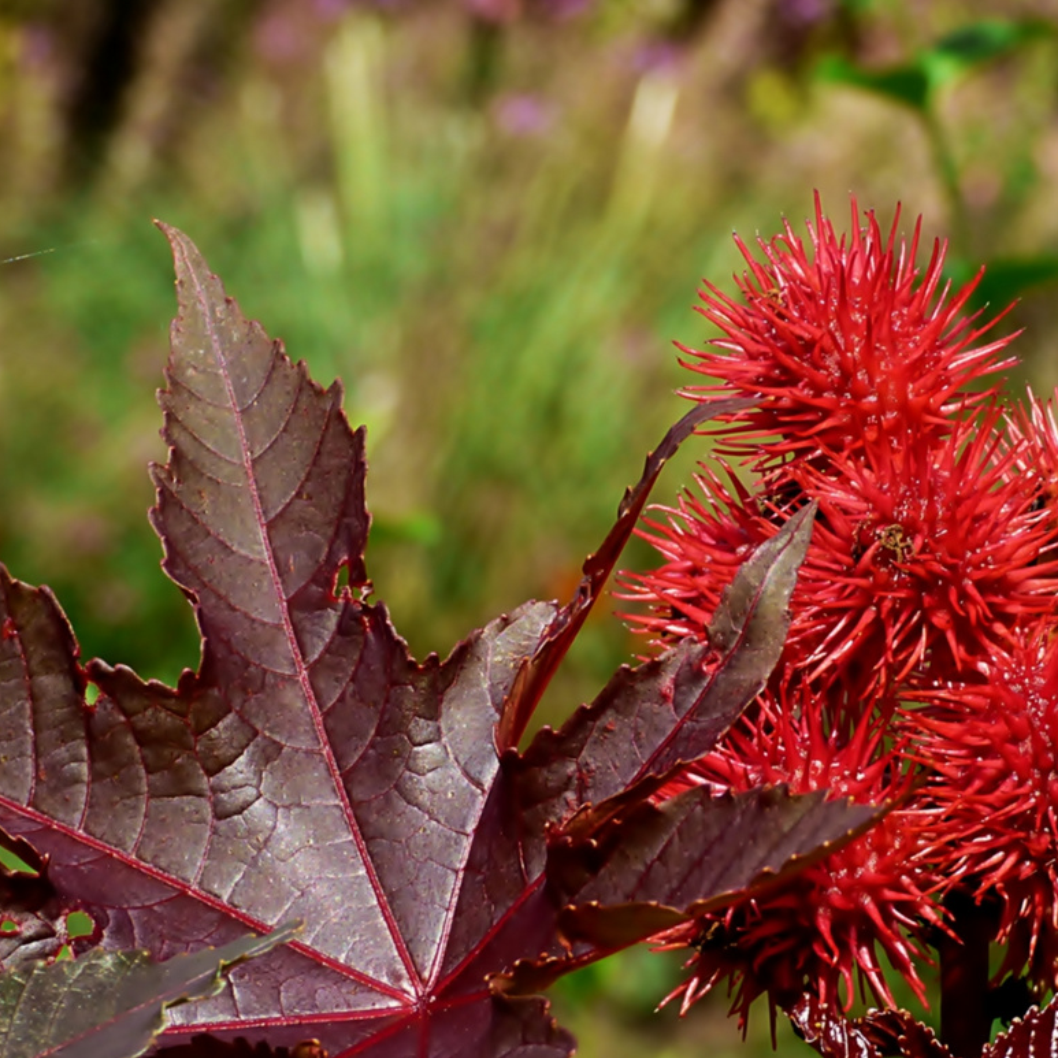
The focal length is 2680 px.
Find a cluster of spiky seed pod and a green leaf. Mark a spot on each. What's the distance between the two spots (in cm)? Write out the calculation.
Cluster of spiky seed pod: pixel (1001, 641), depth ~ 28.3 cm
Green leaf: pixel (934, 63), depth ~ 62.7 cm
Offset in the image plane ~ 13.7 cm
Depth offset = 62.7 - 28.3 = 34.4 cm
Straight-line distance = sqrt(offset in the image plane**2 + depth offset**2) = sqrt(13.7**2 + 34.4**2) = 37.0 cm
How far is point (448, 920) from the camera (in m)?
0.28
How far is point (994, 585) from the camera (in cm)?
28.2
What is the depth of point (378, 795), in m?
0.29
